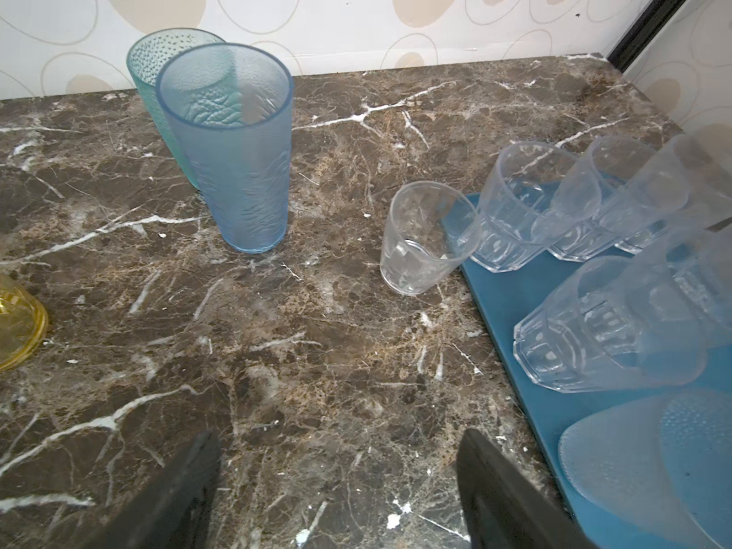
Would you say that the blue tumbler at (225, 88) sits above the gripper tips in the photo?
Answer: yes
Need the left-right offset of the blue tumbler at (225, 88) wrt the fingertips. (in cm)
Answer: left by 8.4
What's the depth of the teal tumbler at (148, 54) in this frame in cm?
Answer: 25.1
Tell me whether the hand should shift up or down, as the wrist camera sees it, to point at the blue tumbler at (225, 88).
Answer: up
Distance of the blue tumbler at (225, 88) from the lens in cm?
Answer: 23.4
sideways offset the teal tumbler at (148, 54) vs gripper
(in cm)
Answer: left by 15.2
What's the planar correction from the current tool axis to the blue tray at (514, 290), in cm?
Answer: right by 17.8, down by 6.6
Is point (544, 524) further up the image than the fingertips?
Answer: no
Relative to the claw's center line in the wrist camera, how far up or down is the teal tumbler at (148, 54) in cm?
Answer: up by 12.4
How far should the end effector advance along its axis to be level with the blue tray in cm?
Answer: 20.4
